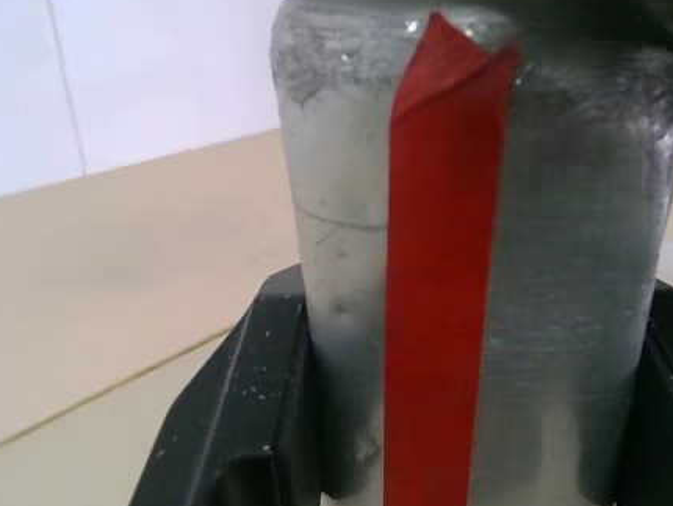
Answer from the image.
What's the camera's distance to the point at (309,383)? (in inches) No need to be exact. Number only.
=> 3
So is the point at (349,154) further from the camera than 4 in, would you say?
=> No.
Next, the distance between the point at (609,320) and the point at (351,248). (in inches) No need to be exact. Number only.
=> 1
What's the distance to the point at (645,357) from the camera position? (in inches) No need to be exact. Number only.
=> 3
